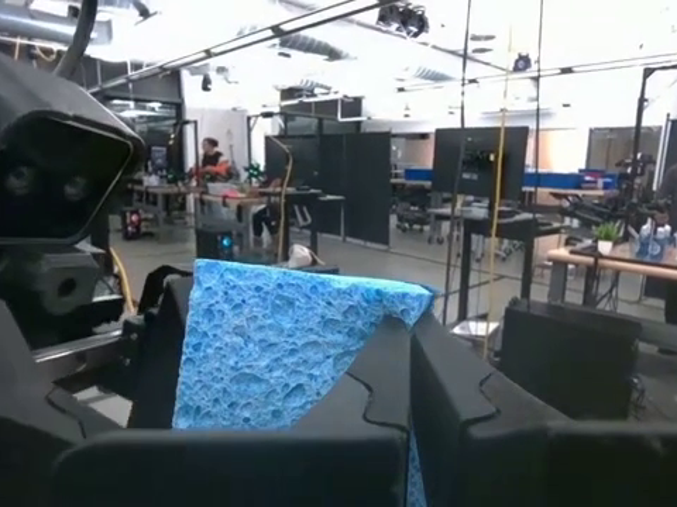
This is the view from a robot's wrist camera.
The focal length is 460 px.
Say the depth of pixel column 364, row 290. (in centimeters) 11 cm
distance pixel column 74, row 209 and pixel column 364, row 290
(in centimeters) 11 cm
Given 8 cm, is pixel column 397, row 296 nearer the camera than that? no
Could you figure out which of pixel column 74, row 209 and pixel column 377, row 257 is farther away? pixel column 377, row 257
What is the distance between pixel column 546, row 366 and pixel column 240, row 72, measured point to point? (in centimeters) 482 cm
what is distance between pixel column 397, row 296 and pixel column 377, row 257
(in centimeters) 531 cm
